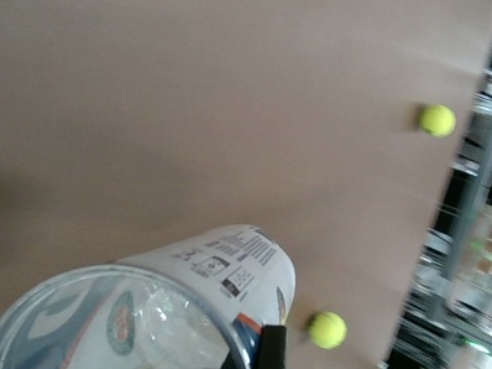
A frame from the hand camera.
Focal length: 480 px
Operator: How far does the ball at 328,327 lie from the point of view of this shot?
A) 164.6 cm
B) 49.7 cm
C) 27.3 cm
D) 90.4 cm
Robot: D
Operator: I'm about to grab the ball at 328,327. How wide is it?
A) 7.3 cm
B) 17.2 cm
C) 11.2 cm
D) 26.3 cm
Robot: A
